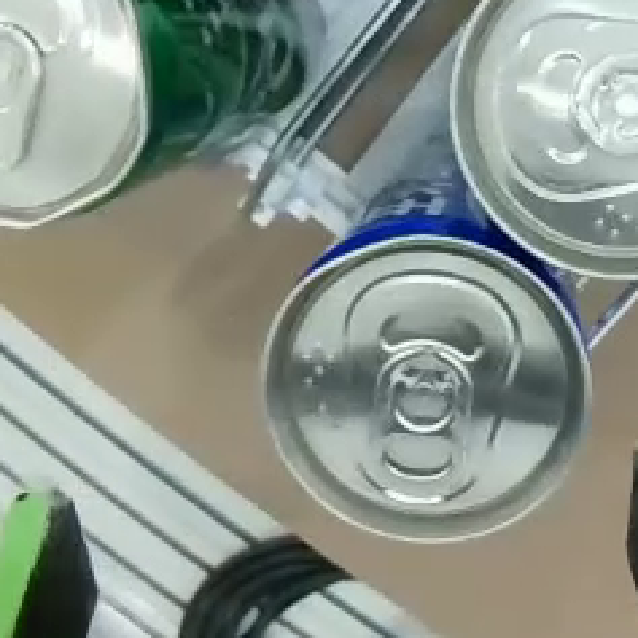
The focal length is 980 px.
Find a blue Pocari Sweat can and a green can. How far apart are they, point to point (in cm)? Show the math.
Blue Pocari Sweat can: pixel (426, 375), depth ≈ 14.6 cm
Green can: pixel (68, 65), depth ≈ 13.9 cm
Difference across the image ≈ 7.1 cm
Depth difference = 14.6 - 13.9 = 0.7 cm
Distance = sqrt(difference across the image^2 + depth difference^2) = sqrt(7.1^2 + 0.7^2) = 7.1 cm
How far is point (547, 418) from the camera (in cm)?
14.7
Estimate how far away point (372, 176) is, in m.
0.28
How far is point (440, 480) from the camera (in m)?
0.15
